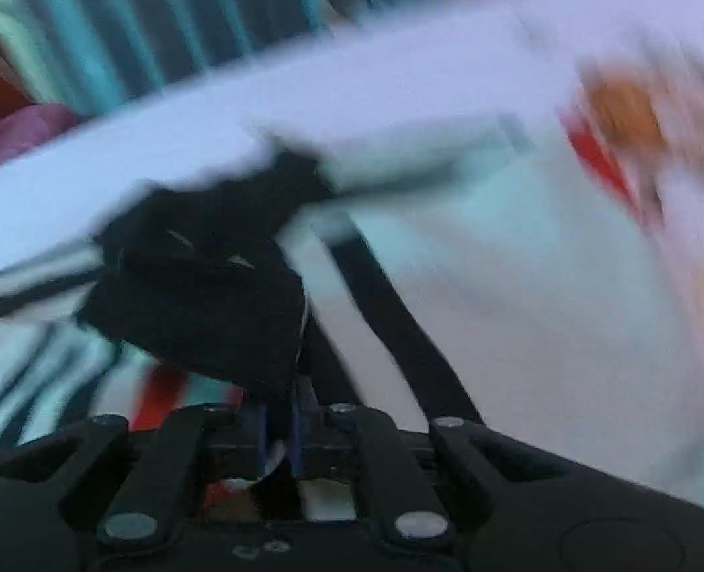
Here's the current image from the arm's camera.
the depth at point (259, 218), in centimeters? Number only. 27.3
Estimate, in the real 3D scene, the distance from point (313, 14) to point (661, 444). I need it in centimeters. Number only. 146.9
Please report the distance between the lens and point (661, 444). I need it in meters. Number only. 0.146
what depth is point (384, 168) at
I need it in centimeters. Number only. 27.8
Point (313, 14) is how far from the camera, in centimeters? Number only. 130.9
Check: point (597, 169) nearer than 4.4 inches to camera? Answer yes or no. no
